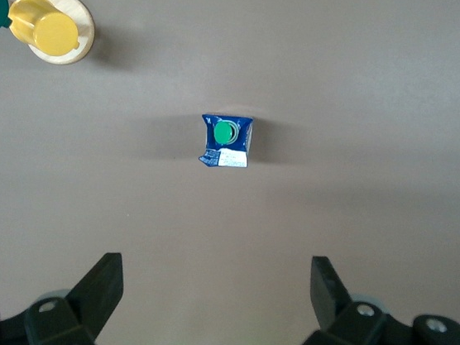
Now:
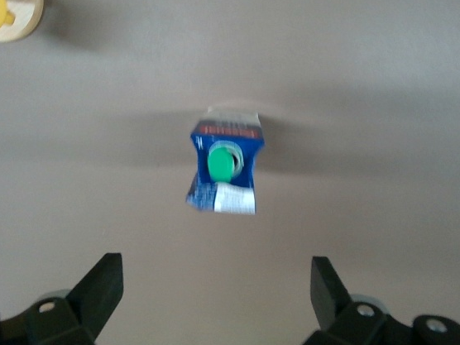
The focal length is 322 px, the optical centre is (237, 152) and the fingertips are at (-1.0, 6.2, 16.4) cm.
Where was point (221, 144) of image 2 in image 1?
[223, 120]
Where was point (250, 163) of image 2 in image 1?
[243, 133]
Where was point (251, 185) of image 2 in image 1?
[244, 150]
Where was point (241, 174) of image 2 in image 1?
[237, 140]
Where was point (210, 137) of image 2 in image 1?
[215, 118]
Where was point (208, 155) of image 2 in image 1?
[214, 128]
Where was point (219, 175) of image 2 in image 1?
[221, 140]
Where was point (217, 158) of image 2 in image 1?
[220, 128]
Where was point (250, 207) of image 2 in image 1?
[243, 164]
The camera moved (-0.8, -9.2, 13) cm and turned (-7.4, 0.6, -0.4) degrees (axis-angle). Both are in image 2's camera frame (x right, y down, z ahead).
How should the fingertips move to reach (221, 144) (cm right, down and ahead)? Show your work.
Match in image 1: (223, 120)
Lens distortion: small
With the camera's turn undone = (223, 120) rotated by (7.4, -0.6, 0.4) degrees = (220, 77)
Parallax in y = 77 - 144 = -67 px
Pixels from centre = 77 - 152 = -75 px
Depth = (focal length · move down - pixels from centre · move ahead) / parallax = (322 · (-9.2) - (-75) · 13) / (-67) = (-2962.4 - (-975)) / (-67) = -1987.4 / (-67) = 29.7 cm
Right of the camera = (x - centre x) · depth / focal length = (221 - 237) · 29.7 / 322 = -1.5 cm
Down from the camera = (y - centre y) · depth / focal length = (144 - 152) · 29.7 / 322 = -0.7 cm
From the fingertips = (right, down, depth) - fingertips = (-1.5, -0.7, 29.7) - (-1.0, 6.2, 16.4) = (-0.5, -6.9, 13.3) cm
Between the fingers? no
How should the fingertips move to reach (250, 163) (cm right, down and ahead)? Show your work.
Match in image 1: (243, 133)
Lens distortion: small
With the camera's turn undone = (243, 133) rotated by (7.4, -0.6, 0.4) degrees = (240, 91)
Parallax in y = 91 - 163 = -72 px
Pixels from centre = 91 - 152 = -61 px
Depth = (focal length · move down - pixels from centre · move ahead) / parallax = (322 · (-9.2) - (-61) · 13) / (-72) = (-2962.4 - (-793)) / (-72) = -2169.4 / (-72) = 30.1 cm
Right of the camera = (x - centre x) · depth / focal length = (250 - 237) · 30.1 / 322 = 1.2 cm
Down from the camera = (y - centre y) · depth / focal length = (163 - 152) · 30.1 / 322 = 1.0 cm
From the fingertips = (right, down, depth) - fingertips = (1.2, 1.0, 30.1) - (-1.0, 6.2, 16.4) = (2.2, -5.2, 13.7) cm
Between the fingers? no
